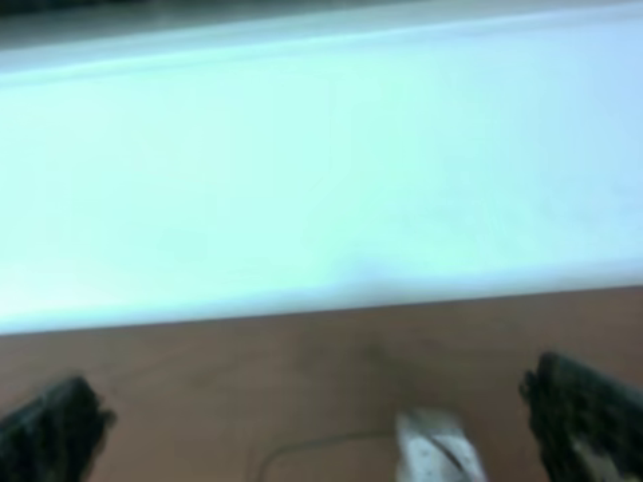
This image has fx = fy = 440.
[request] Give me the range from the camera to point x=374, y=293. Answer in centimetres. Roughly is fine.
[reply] 62 centimetres.
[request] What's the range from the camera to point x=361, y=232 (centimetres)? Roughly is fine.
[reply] 55 centimetres.
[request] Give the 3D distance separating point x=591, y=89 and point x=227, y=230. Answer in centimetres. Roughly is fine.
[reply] 43 centimetres.
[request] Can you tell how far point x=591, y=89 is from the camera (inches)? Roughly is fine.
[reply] 18 inches.
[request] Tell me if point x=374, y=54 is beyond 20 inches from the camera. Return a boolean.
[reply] False
